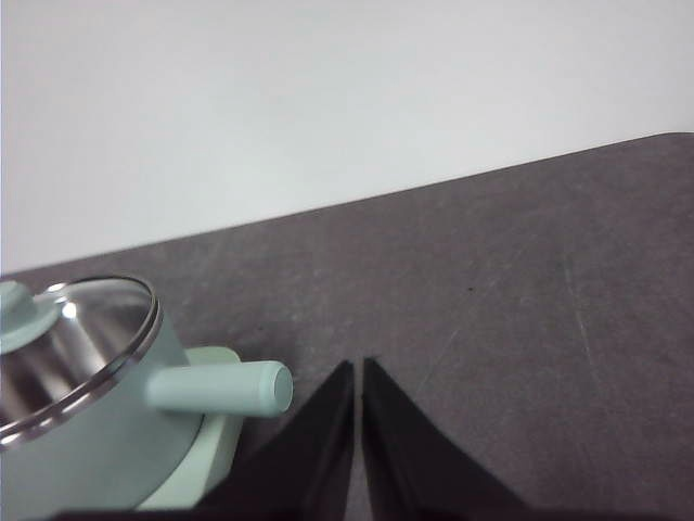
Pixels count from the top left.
[request] Find the depth of the steamer seen at (99, 434). Tell me briefly.
[reply] 0.270 m, roughly.
[request] How far from the camera would you say pixel (506, 299) is? Answer in a sentence.
[reply] I'd estimate 0.476 m.
[request] How do pixel (495, 364) and pixel (24, 73) compare, which is closer to the camera? Answer in a sentence.
[reply] That would be pixel (495, 364).
[request] Pixel (24, 73) and the steamer seen at (99, 434): distance? Tell me briefly.
[reply] Looks like 0.638 m.
[request] camera to pixel (351, 130) distance pls
Tell me briefly.
[reply] About 0.721 m from the camera.
